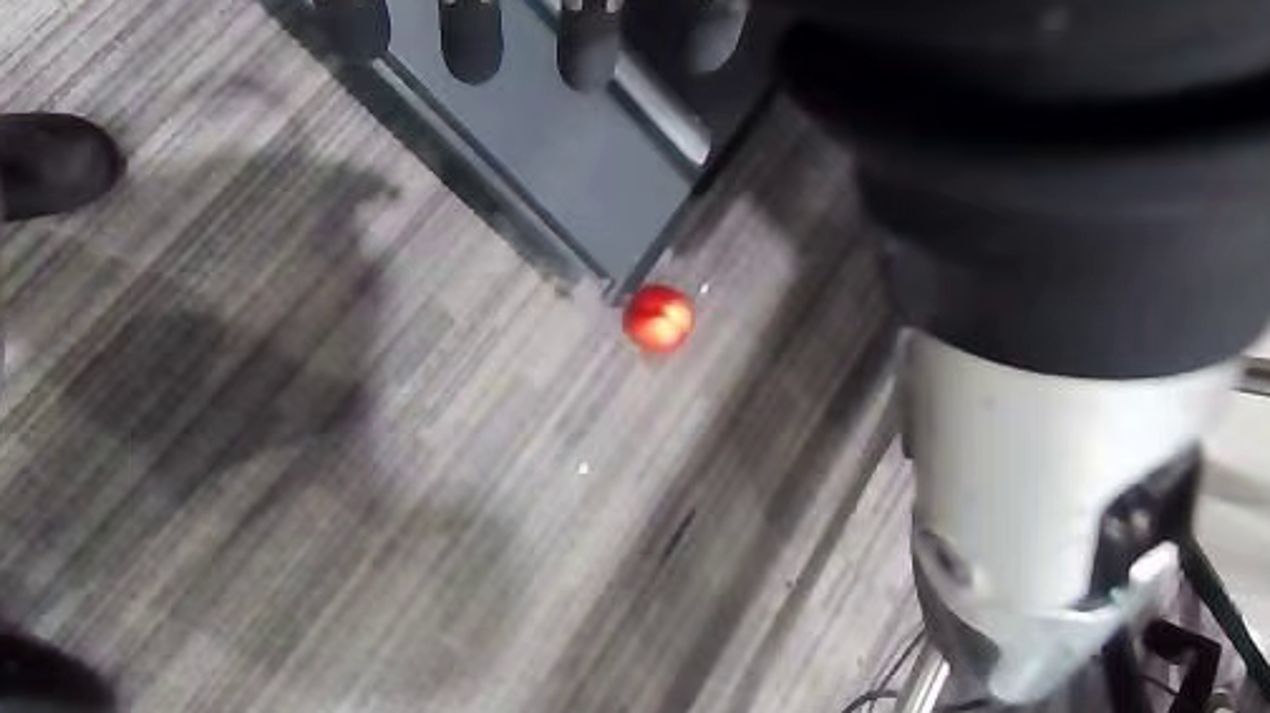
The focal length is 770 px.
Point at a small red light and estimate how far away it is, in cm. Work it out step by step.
Position in the image: (661, 318)
Edge pixels: (643, 348), (672, 290)
Size in the image = sqrt((672 - 643)^2 + (348 - 290)^2) = 65 px
True size: about 6.2 cm
Distance = focal length * true size / size in the image = 770 * 6.2 / 65 = 73.4 cm
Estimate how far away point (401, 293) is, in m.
0.640
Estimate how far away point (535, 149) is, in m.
0.570
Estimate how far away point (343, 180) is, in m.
0.608
